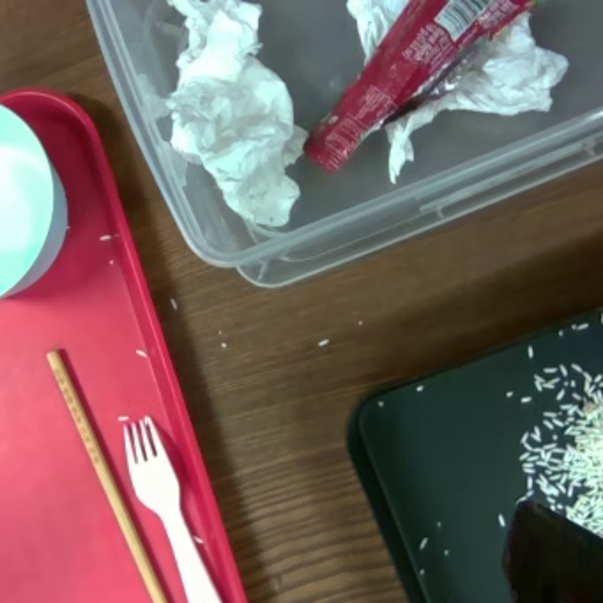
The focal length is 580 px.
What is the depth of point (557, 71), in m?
0.290
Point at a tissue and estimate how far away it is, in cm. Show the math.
Location: (237, 135)
Opposite edges: (172, 113), (292, 113)
Apparent size = 292 − 172 = 120 px
Physical size ≈ 6.3 cm
Distance from the camera = focal length × physical size ÷ apparent size = 580 × 6.3 ÷ 120 = 30.4 cm
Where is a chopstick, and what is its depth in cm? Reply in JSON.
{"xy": [55, 361], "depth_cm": 34.6}
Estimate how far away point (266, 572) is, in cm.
32.7
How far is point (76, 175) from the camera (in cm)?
35.1
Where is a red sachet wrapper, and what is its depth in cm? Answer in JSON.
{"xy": [441, 25], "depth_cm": 29.0}
